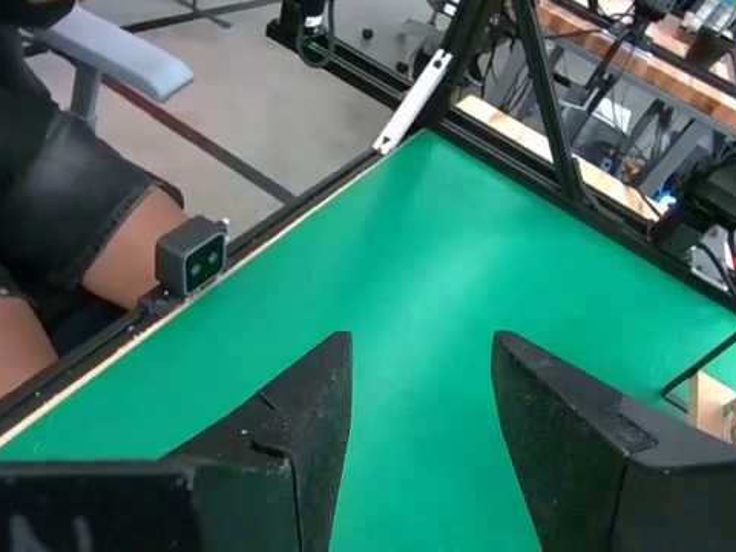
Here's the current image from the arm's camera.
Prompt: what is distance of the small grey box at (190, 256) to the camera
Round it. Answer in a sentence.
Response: The small grey box at (190, 256) has a depth from the camera of 36 centimetres.

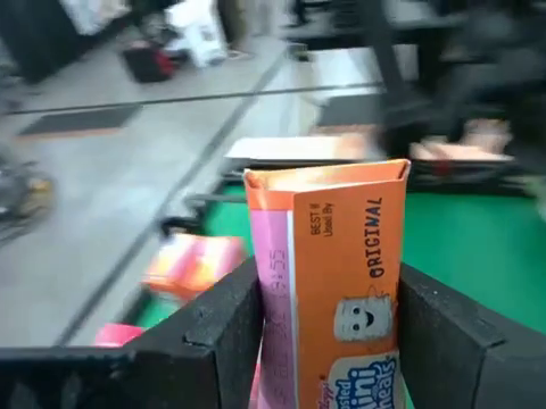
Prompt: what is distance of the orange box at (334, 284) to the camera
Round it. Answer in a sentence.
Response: The orange box at (334, 284) has a depth from the camera of 8 centimetres.

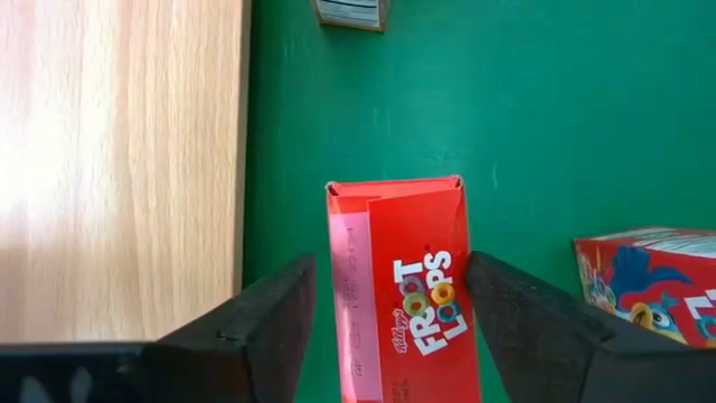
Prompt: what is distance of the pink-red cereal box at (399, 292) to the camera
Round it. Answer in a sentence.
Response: The pink-red cereal box at (399, 292) has a depth from the camera of 10 centimetres.

